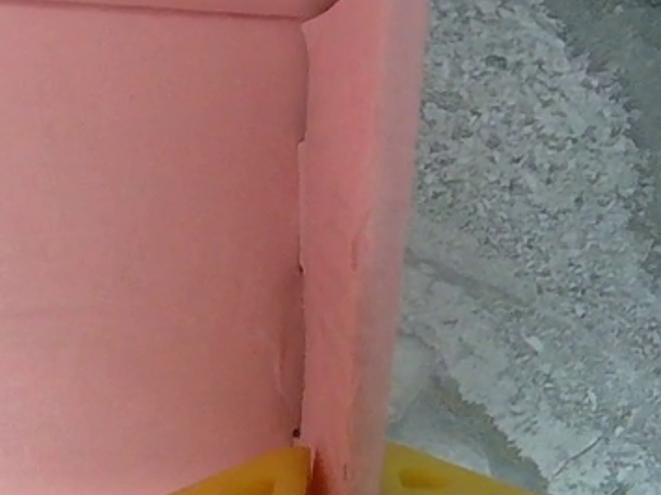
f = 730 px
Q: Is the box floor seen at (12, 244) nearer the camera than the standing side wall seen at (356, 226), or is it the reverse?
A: The standing side wall.
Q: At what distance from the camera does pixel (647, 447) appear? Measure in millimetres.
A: ~129 mm.
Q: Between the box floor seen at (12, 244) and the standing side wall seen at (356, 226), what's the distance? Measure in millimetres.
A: ~55 mm.
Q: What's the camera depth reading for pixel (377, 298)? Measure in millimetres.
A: ~66 mm.
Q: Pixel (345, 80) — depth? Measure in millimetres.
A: ~74 mm.
